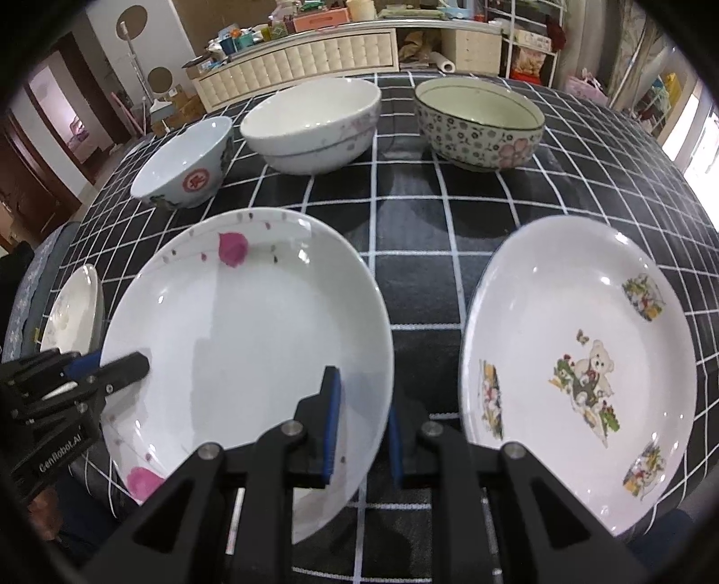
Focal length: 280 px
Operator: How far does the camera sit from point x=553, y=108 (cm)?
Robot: approximately 23.8 centimeters
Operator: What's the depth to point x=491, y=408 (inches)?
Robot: approximately 4.0 inches
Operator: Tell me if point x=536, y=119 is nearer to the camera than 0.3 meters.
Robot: yes
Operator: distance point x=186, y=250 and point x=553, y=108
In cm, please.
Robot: approximately 46.5 centimeters
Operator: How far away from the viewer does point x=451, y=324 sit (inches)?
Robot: approximately 5.5 inches
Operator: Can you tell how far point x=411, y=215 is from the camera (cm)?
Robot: approximately 17.5 centimeters
